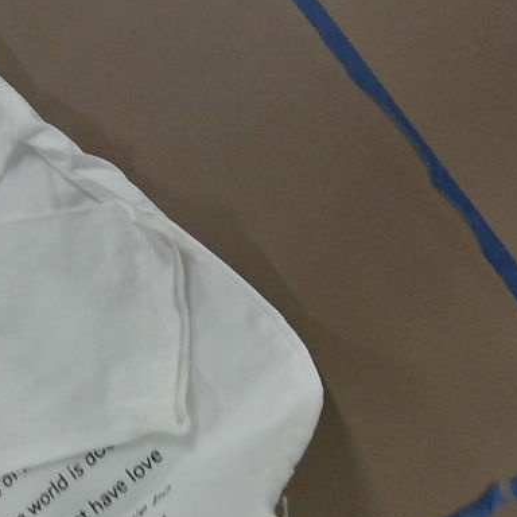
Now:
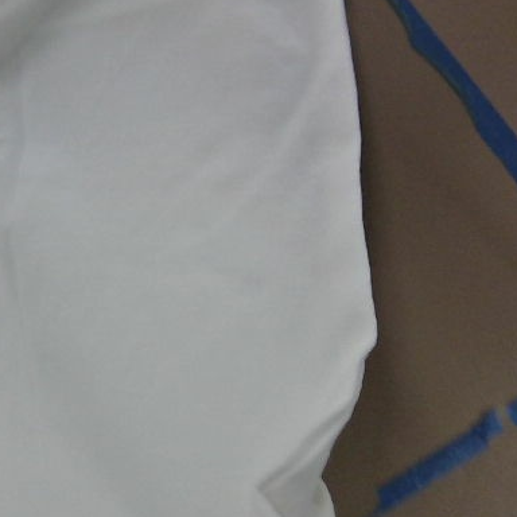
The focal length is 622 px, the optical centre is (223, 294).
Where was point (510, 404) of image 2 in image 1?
[513, 480]
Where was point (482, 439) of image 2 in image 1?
[488, 508]
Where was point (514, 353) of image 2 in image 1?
[515, 438]
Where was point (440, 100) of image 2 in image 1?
[455, 237]
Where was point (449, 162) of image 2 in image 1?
[462, 285]
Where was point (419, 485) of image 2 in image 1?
out of view
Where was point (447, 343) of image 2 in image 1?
[460, 428]
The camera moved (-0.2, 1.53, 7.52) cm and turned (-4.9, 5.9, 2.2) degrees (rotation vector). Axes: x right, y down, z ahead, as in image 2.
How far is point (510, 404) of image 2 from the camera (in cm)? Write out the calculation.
Match in image 1: (513, 480)
Lens distortion: small
Without the rotation = (513, 480) rotated by (4.9, -5.9, -2.2) degrees = (439, 408)
Disparity in x = 439 - 510 = -71 px
Pixels from centre = 439 - 223 = 216 px
Depth = (focal length × move right - pixels from centre × move ahead) / disparity = (622 × (-0.2) - 216 × 7.52) / (-71) = (-124.4 - 1624.32) / (-71) = -1748.72 / (-71) = 24.6 cm
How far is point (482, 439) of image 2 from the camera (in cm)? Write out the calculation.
Match in image 1: (488, 508)
Lens distortion: small
Without the rotation = (488, 508) rotated by (4.9, -5.9, -2.2) degrees = (416, 435)
Disparity in x = 416 - 482 = -66 px
Pixels from centre = 416 - 223 = 193 px
Depth = (focal length × move right - pixels from centre × move ahead) / disparity = (622 × (-0.2) - 193 × 7.52) / (-66) = (-124.4 - 1451.36) / (-66) = -1575.76 / (-66) = 23.9 cm
